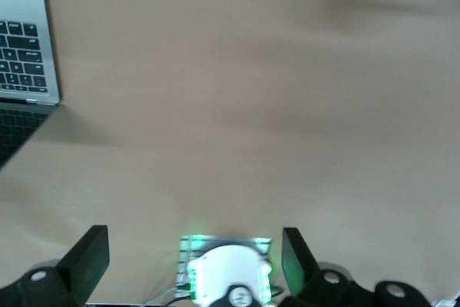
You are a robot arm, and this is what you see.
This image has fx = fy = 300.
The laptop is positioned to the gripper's left.
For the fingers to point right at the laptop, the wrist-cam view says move up.
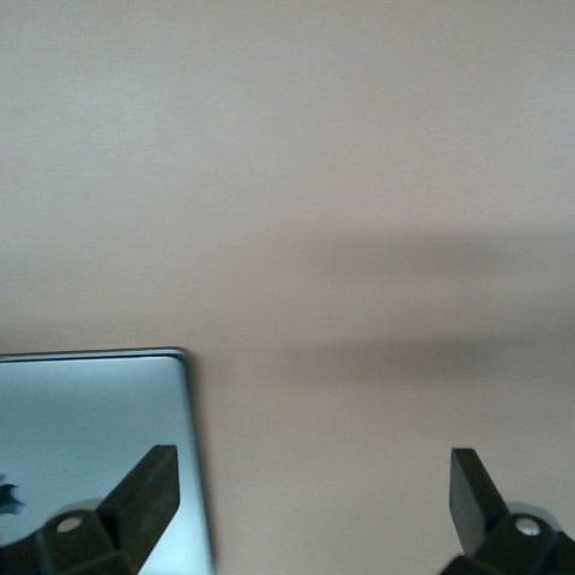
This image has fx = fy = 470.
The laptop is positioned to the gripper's left.
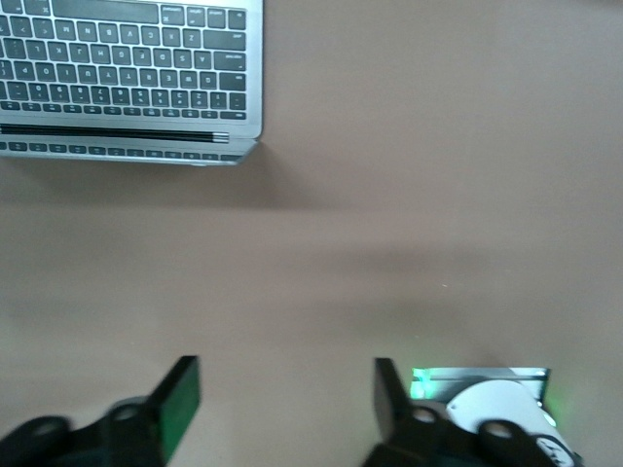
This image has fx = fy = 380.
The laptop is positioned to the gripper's left.
